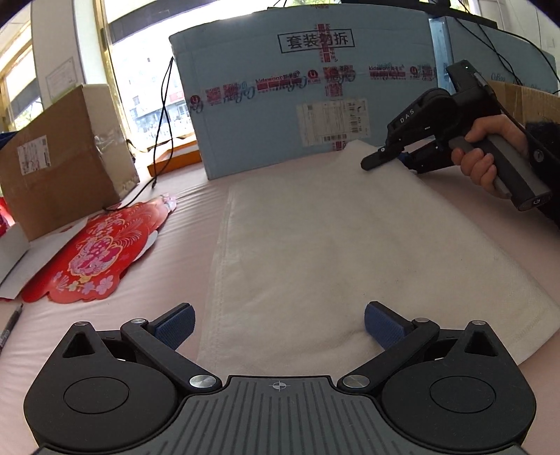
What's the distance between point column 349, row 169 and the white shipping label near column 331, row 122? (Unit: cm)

13.0 centimeters

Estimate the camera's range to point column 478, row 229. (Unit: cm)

19.0 centimeters

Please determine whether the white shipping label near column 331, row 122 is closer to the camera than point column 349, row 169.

nope

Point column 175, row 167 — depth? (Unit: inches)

23.4 inches

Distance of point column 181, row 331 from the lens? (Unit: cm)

11.8 centimeters

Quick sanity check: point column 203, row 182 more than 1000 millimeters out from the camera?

nope

